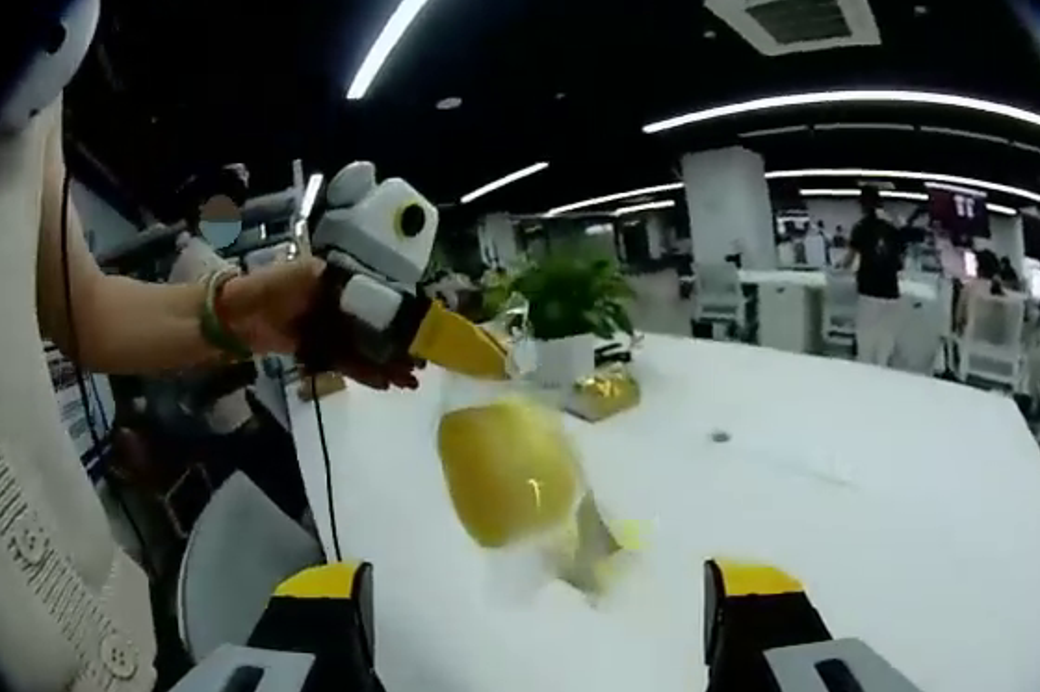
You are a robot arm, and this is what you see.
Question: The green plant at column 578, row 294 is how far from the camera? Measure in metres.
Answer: 0.87

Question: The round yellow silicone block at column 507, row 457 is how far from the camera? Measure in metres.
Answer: 0.18

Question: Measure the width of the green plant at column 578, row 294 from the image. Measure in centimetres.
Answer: 19

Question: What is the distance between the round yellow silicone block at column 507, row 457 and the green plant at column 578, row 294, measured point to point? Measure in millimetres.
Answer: 741

